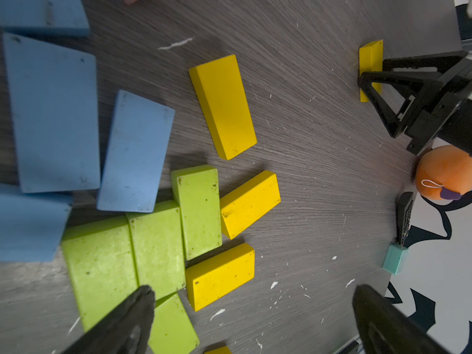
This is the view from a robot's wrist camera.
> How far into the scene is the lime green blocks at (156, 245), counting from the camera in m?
The depth is 0.135 m.
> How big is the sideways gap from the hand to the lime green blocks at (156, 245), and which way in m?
Just about 0.061 m left.
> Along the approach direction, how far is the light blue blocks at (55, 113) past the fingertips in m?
0.033 m more.
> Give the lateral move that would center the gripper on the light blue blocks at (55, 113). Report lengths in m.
From here, 0.087 m left.
